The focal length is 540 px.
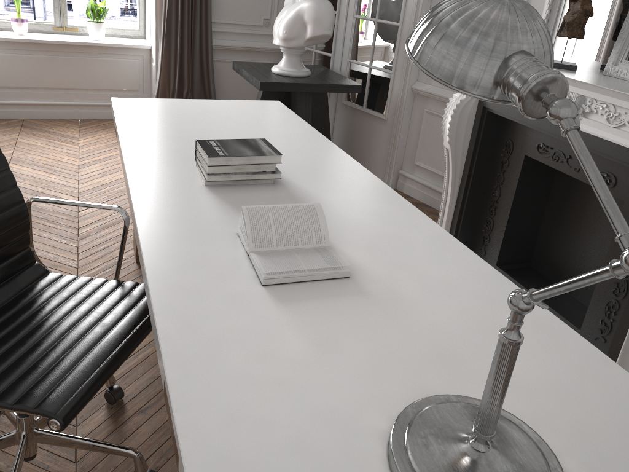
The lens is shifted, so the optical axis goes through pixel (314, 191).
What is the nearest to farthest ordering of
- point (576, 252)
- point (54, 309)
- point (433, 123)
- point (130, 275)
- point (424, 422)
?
point (424, 422) < point (54, 309) < point (130, 275) < point (576, 252) < point (433, 123)

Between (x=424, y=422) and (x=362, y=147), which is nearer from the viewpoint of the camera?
(x=424, y=422)

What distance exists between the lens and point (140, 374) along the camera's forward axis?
201 cm

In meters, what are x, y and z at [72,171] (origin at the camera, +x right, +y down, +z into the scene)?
(-1.68, -0.14, 3.76)

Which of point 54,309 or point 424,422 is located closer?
point 424,422

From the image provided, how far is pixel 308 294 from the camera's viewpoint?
4.14 ft

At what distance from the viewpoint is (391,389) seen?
99 centimetres

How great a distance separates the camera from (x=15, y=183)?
1547mm

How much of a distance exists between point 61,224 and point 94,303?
69.0 inches

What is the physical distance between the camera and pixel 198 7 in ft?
14.8

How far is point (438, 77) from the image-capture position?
0.76 meters

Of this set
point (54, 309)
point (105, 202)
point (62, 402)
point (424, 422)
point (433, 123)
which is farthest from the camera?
point (433, 123)

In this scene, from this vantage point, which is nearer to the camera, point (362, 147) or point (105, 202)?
point (105, 202)

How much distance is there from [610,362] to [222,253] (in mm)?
918

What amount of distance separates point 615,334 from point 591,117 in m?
0.90

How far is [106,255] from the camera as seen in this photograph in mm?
2765

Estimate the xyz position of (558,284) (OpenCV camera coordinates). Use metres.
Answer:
(0.30, 0.11, 0.67)

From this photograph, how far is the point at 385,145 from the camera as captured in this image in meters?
4.10

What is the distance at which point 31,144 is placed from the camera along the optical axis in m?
4.17

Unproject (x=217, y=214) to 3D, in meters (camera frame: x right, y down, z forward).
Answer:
(-0.29, 0.07, 1.61)

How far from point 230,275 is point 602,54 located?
2.27 metres

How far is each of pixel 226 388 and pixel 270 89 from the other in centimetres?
284

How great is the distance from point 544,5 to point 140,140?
7.57 ft
